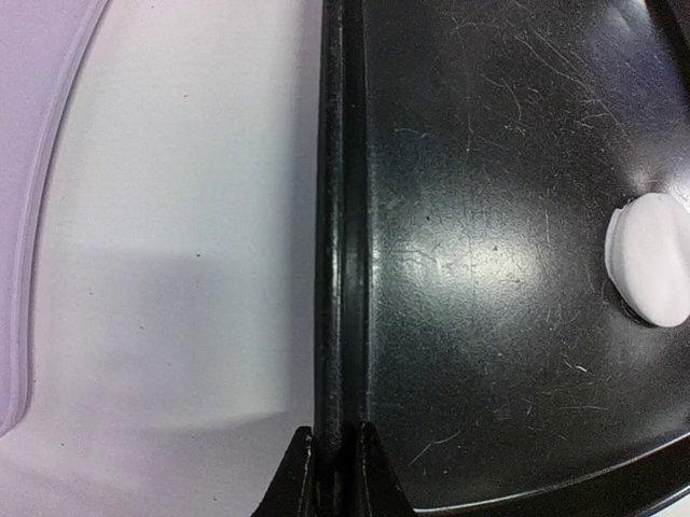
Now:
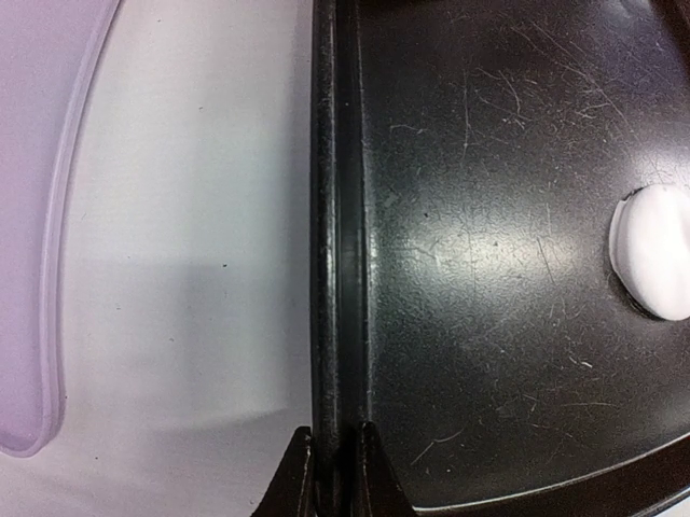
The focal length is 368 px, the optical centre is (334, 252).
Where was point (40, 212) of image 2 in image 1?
[21, 187]
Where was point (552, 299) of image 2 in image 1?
[549, 304]
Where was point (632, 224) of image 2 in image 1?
[628, 231]
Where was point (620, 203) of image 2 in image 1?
[616, 211]
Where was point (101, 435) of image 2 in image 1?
[69, 422]
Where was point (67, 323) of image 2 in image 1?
[40, 303]
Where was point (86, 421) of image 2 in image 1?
[54, 407]
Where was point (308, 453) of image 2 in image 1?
on the gripper
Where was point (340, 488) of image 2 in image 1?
on the gripper
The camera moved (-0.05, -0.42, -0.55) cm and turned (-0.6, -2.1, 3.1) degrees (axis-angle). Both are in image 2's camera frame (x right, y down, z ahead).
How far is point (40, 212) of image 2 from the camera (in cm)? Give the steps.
In image 1: (21, 187)
Lens distortion: too large to triangulate
Depth by eye ~ 11.8 cm
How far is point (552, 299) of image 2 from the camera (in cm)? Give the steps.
In image 1: (549, 304)
Lens distortion: too large to triangulate
Depth by eye ~ 10.9 cm
